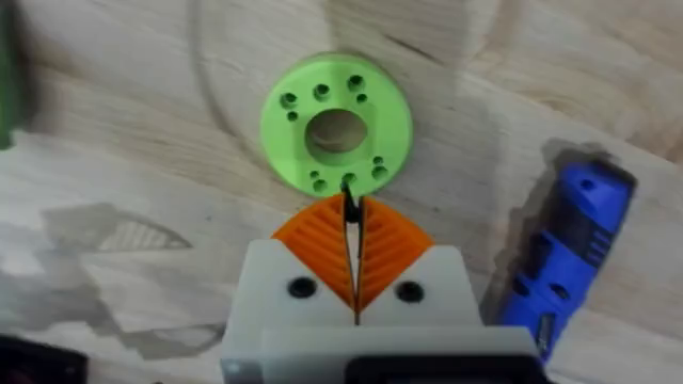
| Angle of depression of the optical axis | 55 degrees |
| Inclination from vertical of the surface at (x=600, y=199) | 84 degrees |
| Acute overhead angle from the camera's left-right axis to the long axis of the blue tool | 85 degrees |
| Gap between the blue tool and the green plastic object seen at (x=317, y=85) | 95 millimetres |
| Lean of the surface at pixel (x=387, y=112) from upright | 89 degrees |
